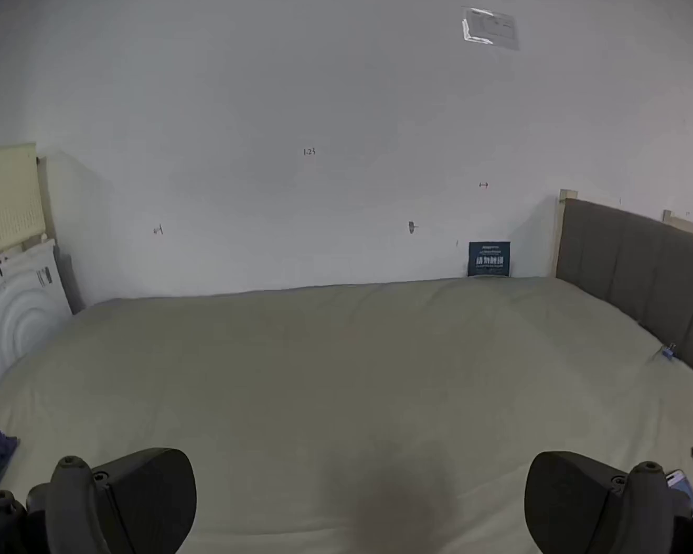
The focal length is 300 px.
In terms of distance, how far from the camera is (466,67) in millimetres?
838

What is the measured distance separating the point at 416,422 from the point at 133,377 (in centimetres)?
62.2

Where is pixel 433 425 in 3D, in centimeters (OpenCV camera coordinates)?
(13.1, 22.5, 40.2)

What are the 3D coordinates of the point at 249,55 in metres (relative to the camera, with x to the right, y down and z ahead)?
(-0.346, -0.778, 0.832)

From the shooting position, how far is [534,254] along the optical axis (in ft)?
3.44

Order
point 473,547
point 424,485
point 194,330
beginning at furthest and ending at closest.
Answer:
point 194,330
point 424,485
point 473,547

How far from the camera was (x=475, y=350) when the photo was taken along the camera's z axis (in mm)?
573

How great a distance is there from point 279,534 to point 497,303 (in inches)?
30.21

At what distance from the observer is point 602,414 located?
33.4cm

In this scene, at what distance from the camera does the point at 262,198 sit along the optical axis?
100.1 cm

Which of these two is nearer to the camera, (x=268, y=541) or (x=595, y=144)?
(x=268, y=541)

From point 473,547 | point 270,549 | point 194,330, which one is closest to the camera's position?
point 473,547

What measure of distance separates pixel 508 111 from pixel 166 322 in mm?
1376

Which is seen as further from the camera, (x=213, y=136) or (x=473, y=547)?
(x=213, y=136)

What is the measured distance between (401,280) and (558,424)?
0.79m

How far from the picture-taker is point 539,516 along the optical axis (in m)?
0.06

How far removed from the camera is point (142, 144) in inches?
36.31

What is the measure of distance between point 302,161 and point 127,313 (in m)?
0.85

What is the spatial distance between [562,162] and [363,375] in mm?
1114

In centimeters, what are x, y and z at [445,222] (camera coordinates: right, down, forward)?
(35.1, -20.1, 102.5)

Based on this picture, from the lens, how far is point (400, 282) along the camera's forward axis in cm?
105.4

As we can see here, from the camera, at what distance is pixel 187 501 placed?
0.07 meters

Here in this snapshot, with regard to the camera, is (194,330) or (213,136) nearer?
(194,330)
